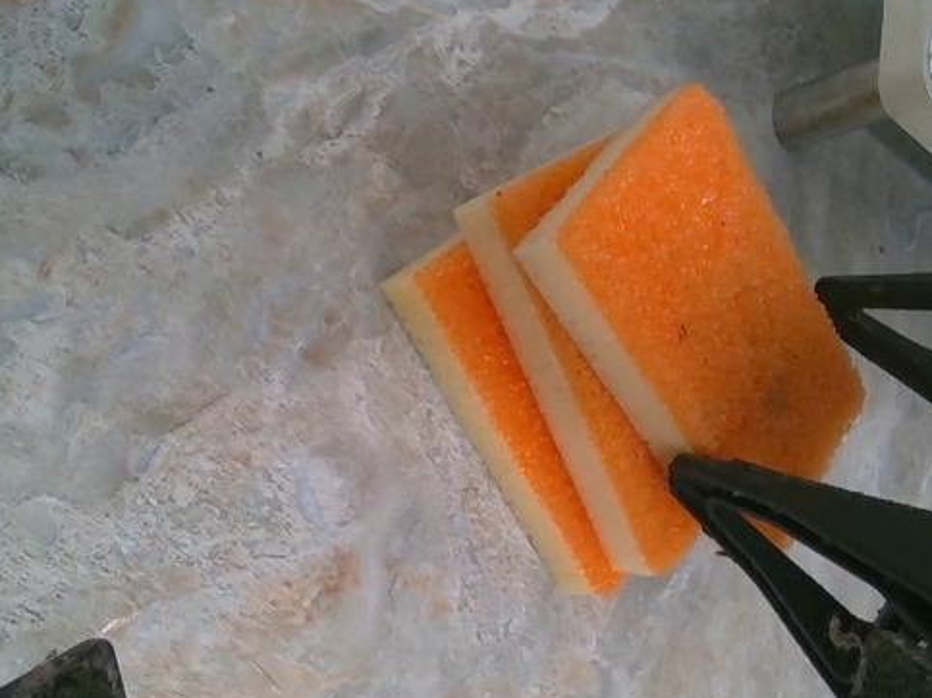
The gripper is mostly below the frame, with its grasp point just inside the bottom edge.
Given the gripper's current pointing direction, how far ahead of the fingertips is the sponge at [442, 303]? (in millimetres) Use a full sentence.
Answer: To be level with the sponge at [442, 303], the gripper must still advance 121 mm.
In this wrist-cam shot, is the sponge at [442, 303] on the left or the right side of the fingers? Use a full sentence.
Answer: For alignment with the sponge at [442, 303], the direction of travel is left.
